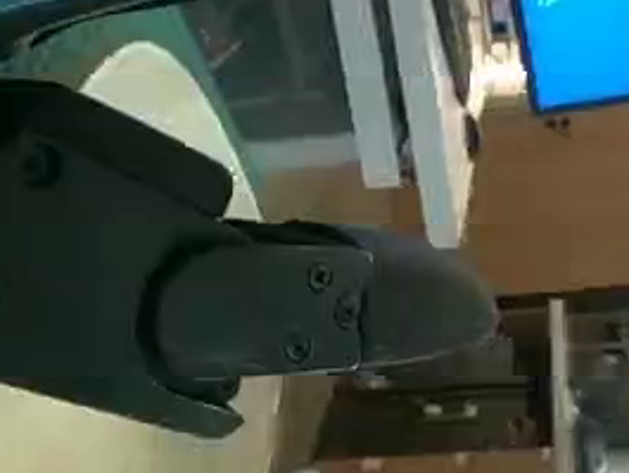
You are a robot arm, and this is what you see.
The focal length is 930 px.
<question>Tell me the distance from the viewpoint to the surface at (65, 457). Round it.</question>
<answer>The surface at (65, 457) sits about 40 cm away.</answer>
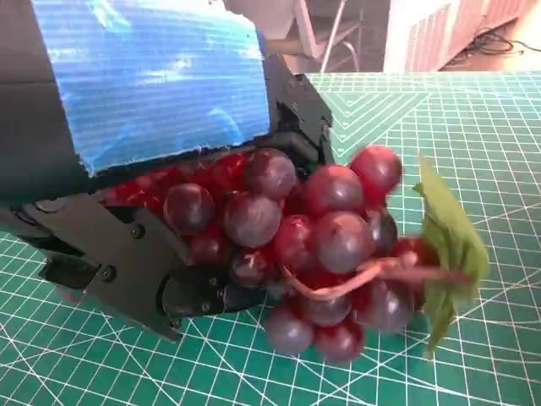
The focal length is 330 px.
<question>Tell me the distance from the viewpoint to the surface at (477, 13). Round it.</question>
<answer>The surface at (477, 13) sits about 206 cm away.</answer>
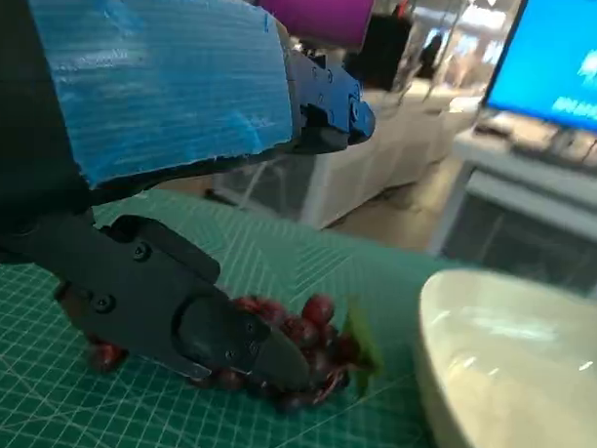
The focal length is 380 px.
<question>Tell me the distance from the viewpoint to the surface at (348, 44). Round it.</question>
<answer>The surface at (348, 44) sits about 179 cm away.</answer>
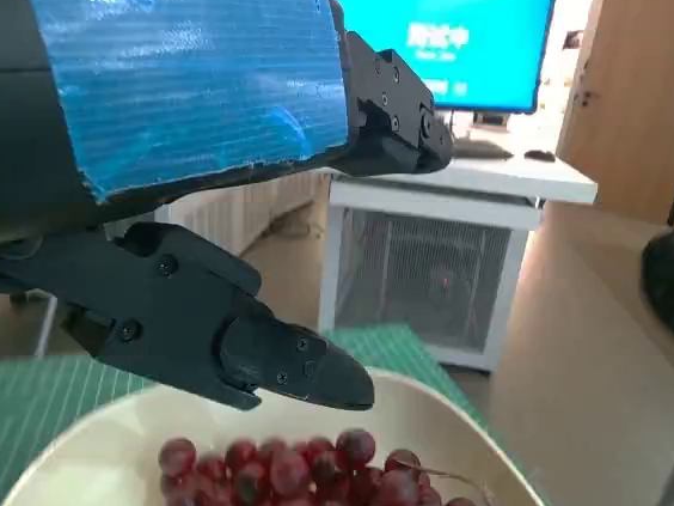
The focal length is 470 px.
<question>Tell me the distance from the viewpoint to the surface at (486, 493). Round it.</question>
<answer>The surface at (486, 493) sits about 24 cm away.</answer>
